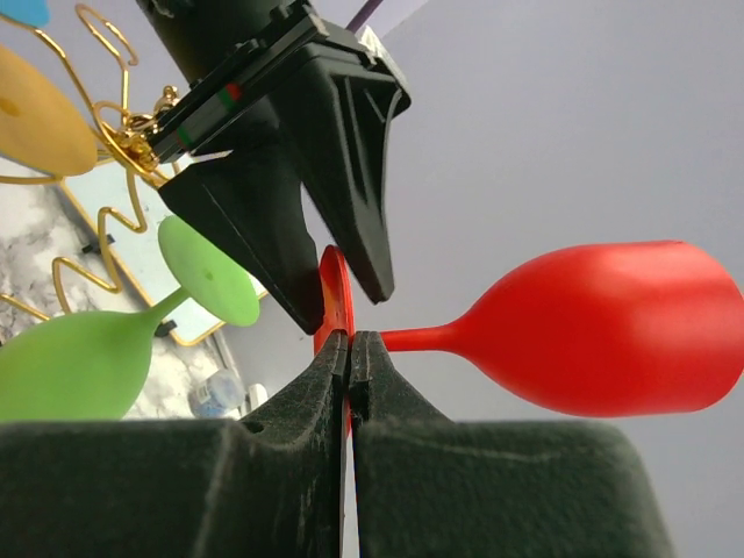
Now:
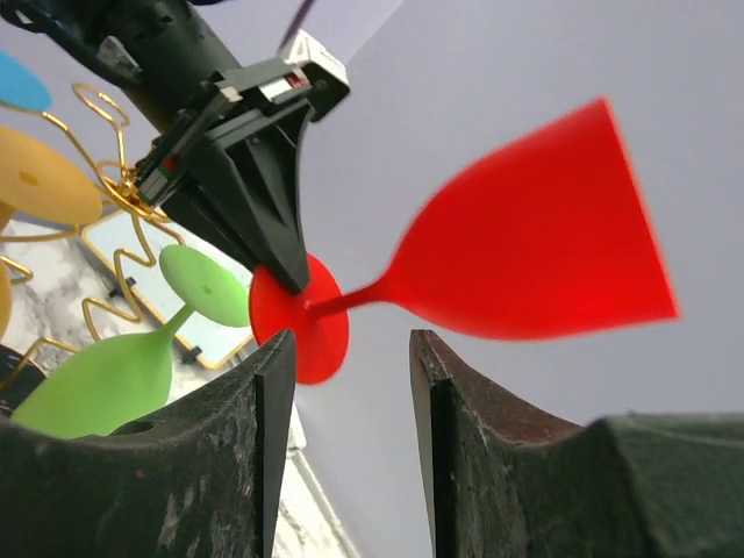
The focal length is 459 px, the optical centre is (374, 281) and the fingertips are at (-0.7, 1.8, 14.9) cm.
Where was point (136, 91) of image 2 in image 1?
[168, 21]
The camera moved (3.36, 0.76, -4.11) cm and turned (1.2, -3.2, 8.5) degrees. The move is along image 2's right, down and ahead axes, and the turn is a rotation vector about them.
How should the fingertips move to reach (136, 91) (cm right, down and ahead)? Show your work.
In image 1: (168, 21)
Lens distortion: small
Without the rotation = (168, 21) rotated by (-1.2, 3.2, -8.5) degrees = (166, 70)
Shift in x = 166 − 136 = 30 px
Pixels from centre = 166 − 374 = -208 px
Depth = (focal length × move right − pixels from centre × move ahead) ÷ shift = (459 × 3.36 − (-208) × (-4.11)) ÷ 30 = (1542.24 − 854.88) ÷ 30 = 687.36 ÷ 30 = 22.9 cm
Right of the camera ≈ -12.1 cm
Down from the camera ≈ -9.6 cm
From the fingertips = (right, down, depth) − fingertips = (-12.1, -9.6, 22.9) − (-0.7, 1.8, 14.9) = (-11.4, -11.4, 8.0) cm
Between the fingers? no
